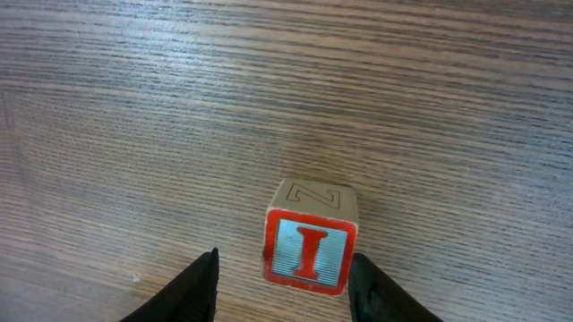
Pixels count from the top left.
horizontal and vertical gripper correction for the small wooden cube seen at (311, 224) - 0.009 meters to the right, then 0.013 meters up.
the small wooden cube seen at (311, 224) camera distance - 0.094 meters.
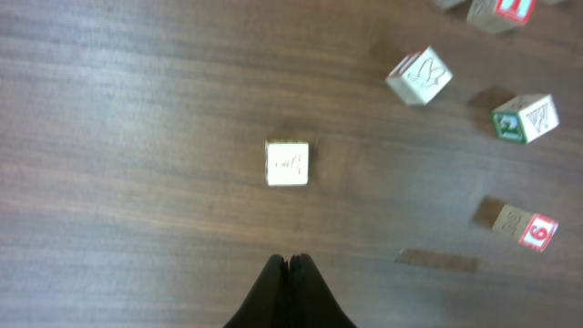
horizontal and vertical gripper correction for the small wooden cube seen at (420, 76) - 0.095 meters to the right, then 0.034 meters up.
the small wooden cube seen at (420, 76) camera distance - 0.220 meters.
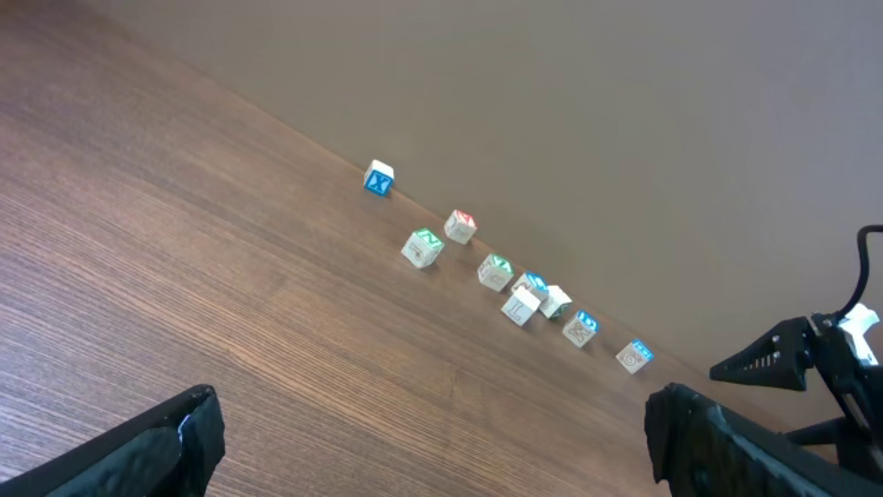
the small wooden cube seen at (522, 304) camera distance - 0.507 meters.
